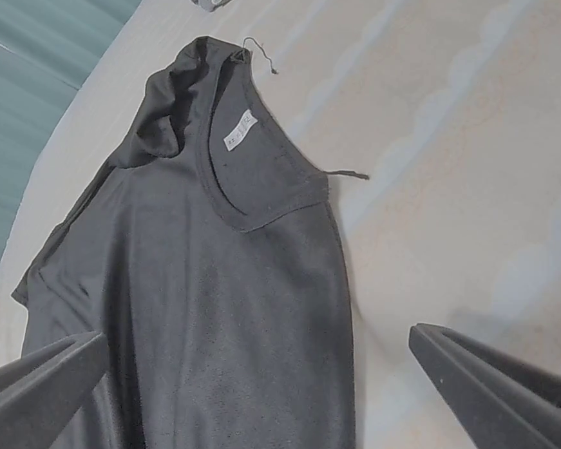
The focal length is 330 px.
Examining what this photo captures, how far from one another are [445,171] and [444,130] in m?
0.021

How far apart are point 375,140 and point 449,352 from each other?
11.1 cm

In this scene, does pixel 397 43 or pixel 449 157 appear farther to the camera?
pixel 397 43

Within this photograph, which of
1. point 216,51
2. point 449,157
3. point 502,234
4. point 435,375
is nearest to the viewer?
point 435,375

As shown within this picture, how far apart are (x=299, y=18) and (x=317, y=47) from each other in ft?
0.172

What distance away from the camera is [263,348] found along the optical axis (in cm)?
16.0

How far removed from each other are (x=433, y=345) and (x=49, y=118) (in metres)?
2.004

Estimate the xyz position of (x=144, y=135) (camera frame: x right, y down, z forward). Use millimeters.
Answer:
(-123, -78, 278)

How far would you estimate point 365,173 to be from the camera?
0.162 metres

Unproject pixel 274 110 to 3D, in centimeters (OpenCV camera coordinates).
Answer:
(-0.3, -8.0, 22.8)

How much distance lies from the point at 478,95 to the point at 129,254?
285mm

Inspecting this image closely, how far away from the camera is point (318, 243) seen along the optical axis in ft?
0.520

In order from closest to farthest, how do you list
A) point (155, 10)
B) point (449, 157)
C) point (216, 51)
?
point (449, 157) < point (216, 51) < point (155, 10)

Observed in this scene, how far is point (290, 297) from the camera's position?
15.9cm

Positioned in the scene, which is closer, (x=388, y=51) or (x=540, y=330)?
(x=540, y=330)

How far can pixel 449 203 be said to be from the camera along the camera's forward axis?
0.129 m

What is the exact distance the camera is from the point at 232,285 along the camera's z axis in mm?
188

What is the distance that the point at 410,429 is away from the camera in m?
0.113

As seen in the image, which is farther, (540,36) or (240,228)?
(240,228)

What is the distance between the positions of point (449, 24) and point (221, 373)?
0.222 metres

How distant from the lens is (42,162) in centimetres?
112.1

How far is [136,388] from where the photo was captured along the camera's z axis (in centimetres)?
21.0

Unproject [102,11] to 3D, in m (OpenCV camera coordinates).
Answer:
(-0.833, -0.975, 1.223)
